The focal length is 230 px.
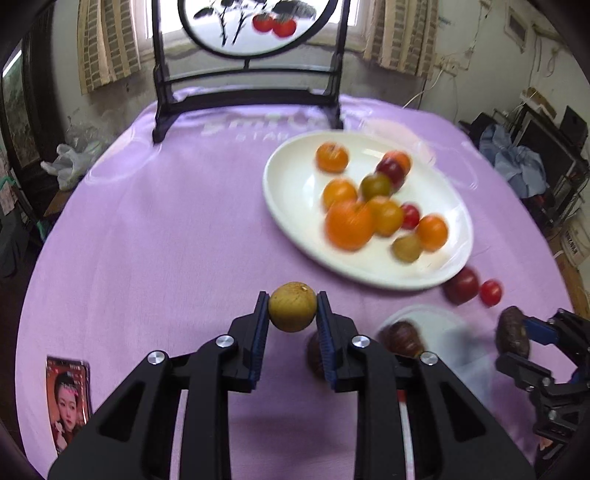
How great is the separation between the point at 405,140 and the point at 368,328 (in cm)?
37.6

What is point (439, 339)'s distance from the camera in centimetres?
16.5

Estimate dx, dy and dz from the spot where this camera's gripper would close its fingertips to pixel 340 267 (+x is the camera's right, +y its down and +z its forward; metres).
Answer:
(0.037, -0.016, 0.035)

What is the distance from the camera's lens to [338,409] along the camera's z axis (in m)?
0.13

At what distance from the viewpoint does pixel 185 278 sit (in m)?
0.19

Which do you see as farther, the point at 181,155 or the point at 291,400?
the point at 181,155

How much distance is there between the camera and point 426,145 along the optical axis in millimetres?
375

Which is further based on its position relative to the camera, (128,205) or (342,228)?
(128,205)

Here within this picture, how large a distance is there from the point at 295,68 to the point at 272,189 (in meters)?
0.29

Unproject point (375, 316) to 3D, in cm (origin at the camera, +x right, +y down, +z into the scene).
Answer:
(7.2, 6.3, 17.9)

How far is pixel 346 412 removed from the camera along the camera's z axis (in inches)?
5.13

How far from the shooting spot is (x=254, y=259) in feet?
0.67

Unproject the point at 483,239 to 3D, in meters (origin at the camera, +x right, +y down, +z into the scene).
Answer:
(0.284, -0.005, 0.245)

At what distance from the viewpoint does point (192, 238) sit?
0.699ft

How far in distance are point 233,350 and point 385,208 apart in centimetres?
18.5

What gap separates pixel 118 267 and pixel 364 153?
0.35 meters

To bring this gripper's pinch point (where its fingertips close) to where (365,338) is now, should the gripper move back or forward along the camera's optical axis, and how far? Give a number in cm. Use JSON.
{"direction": "back", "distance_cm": 5.2}

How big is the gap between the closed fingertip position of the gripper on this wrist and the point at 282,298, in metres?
0.03

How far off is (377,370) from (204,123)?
1.500 ft

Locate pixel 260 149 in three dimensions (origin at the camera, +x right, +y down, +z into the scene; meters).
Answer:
(-0.045, -0.136, 0.310)

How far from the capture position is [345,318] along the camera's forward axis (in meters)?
0.10

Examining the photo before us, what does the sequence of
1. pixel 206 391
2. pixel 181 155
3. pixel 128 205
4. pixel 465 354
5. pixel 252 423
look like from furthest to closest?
pixel 181 155
pixel 128 205
pixel 465 354
pixel 252 423
pixel 206 391

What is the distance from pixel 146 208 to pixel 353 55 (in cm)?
105.5

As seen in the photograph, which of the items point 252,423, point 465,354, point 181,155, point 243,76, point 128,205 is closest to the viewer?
point 252,423

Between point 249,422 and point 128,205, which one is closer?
point 249,422

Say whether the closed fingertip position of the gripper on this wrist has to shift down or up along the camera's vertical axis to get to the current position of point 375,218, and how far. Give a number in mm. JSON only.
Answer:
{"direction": "up", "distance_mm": 58}

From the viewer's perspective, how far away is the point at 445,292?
19.5 centimetres
